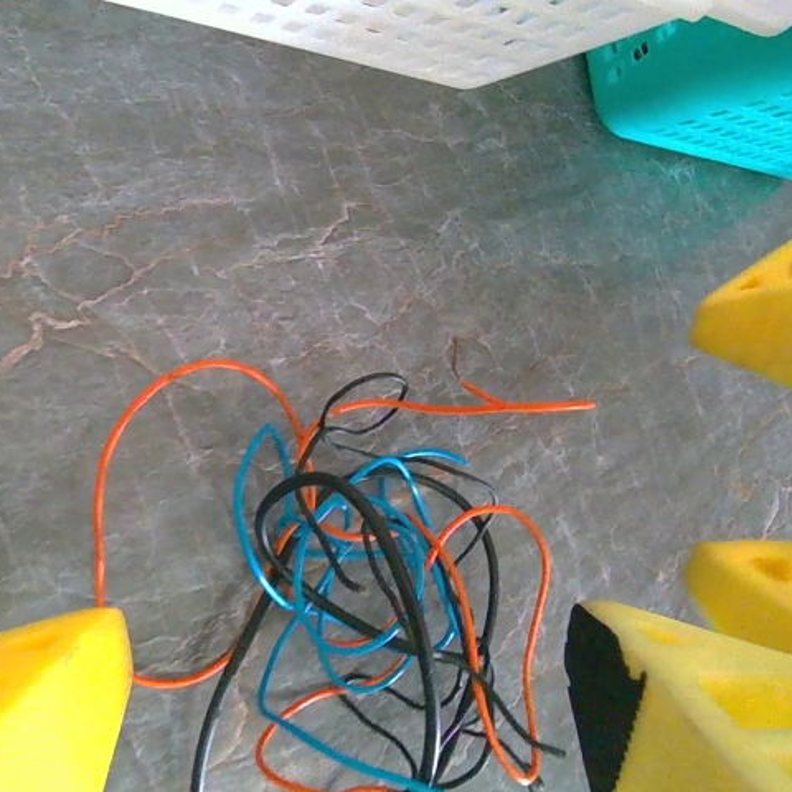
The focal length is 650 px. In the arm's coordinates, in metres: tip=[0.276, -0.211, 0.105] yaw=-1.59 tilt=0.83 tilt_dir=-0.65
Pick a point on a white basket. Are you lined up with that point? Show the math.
White basket: pixel (449, 42)
Where the gripper would land, going straight down: (158, 587)
Error right in the image ≈ 0.070 m
Error up in the image ≈ 0.161 m
Image right, in the arm's axes = (cos(yaw), sin(yaw)) = (cos(-1.59), sin(-1.59)) = (-0.019, -1.000)
Image up, in the arm's axes = (-sin(yaw), cos(yaw)) = (1.000, -0.019)
Move = error right × image right + error up × image up = 0.070 × (-0.019, -1.000) + 0.161 × (1.000, -0.019) = (0.160, -0.073) m
New position = tip + move = (0.276, -0.211) + (0.160, -0.073) = (0.436, -0.284) m
Distance to move = √(0.160² + (-0.073)²) = 0.176 m
Lined up (within 0.02 m)? 0.176 ≥ 0.02, so no
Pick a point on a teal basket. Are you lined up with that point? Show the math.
Teal basket: pixel (779, 106)
Where the gripper would land, going straight down: (158, 587)
Error right in the image ≈ 0.210 m
Error up in the image ≈ 0.171 m
Image right, in the arm's axes = (cos(yaw), sin(yaw)) = (cos(-1.59), sin(-1.59)) = (-0.019, -1.000)
Image up, in the arm's axes = (-sin(yaw), cos(yaw)) = (1.000, -0.019)
Move = error right × image right + error up × image up = 0.210 × (-0.019, -1.000) + 0.171 × (1.000, -0.019) = (0.167, -0.213) m
New position = tip + move = (0.276, -0.211) + (0.167, -0.213) = (0.443, -0.424) m
Distance to move = √(0.167² + (-0.213)²) = 0.271 m
Lined up (within 0.02 m)? 0.271 ≥ 0.02, so no
